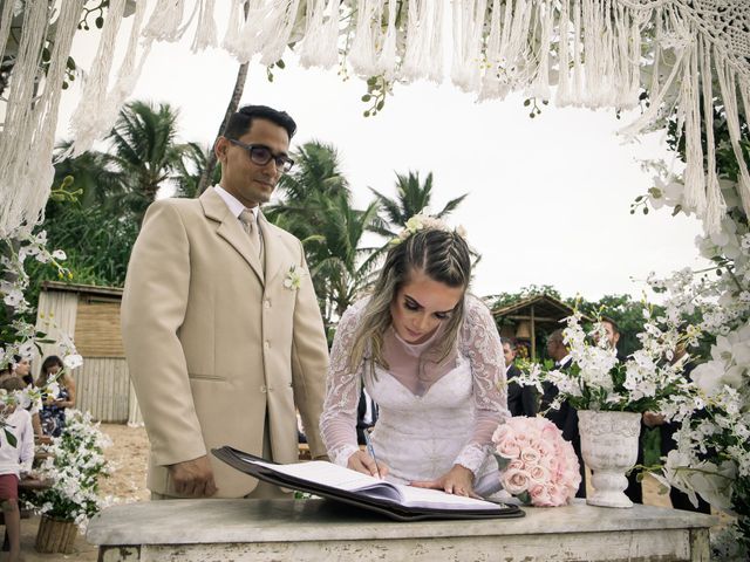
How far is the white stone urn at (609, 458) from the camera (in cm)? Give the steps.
Endpoints: (610, 410), (605, 507)
True span ≈ 27.8 cm
Apparent span = √((610 − 605)² + (507 − 410)²) = 97 px
Focal length ≈ 700 px
Distance = focal length × true span / apparent span = 700 × 27.8 / 97 = 200.6 cm
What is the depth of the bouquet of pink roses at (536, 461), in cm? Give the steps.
Endpoints: (536, 416), (536, 506)
True span ≈ 25.0 cm
Apparent span = 506 − 416 = 90 px
Distance = focal length × true span / apparent span = 700 × 25.0 / 90 = 194.4 cm
